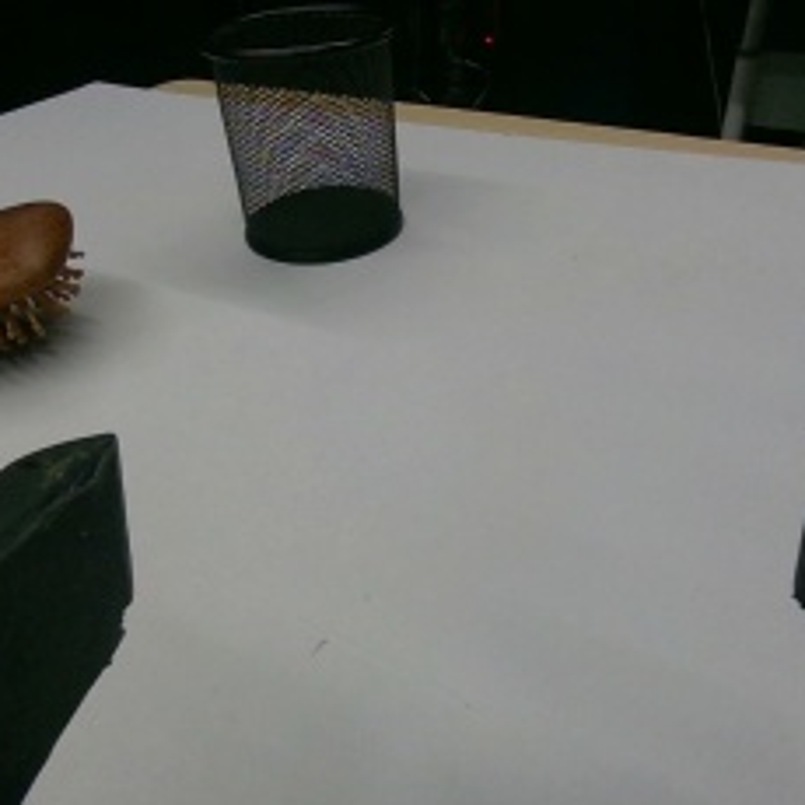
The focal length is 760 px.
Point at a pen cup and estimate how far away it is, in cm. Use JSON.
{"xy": [299, 61], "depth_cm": 31.0}
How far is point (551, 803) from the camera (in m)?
0.165
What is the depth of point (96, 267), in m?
0.384
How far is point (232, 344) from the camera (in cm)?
31.9
